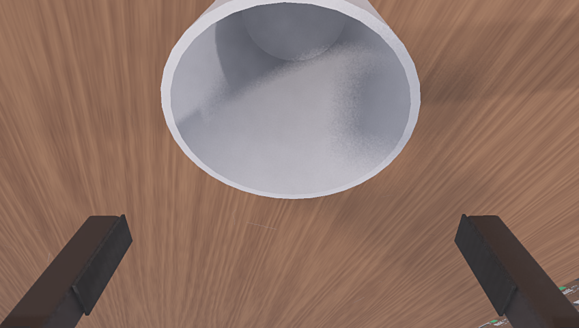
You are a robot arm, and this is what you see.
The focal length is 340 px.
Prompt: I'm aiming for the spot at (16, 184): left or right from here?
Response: Left.

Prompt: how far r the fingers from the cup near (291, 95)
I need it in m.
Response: 0.104 m.

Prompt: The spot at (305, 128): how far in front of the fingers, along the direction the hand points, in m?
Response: 0.083 m.

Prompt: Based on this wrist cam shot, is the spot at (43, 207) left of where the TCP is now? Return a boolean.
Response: True

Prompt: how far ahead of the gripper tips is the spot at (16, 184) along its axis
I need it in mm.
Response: 176 mm.

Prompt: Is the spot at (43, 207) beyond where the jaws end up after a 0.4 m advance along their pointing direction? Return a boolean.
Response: False

